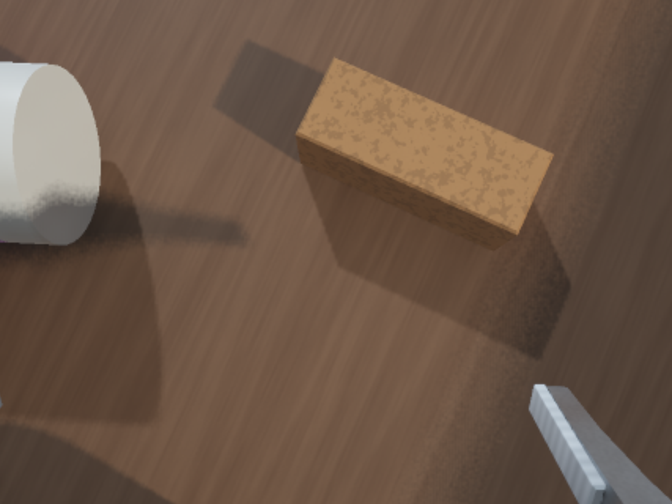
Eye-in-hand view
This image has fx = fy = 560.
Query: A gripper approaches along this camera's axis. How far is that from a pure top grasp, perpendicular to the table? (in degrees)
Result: 11°
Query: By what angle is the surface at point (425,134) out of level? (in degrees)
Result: 0°
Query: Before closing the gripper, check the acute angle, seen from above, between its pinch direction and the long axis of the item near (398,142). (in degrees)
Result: 25°
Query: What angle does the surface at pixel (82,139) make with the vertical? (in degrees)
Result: 0°
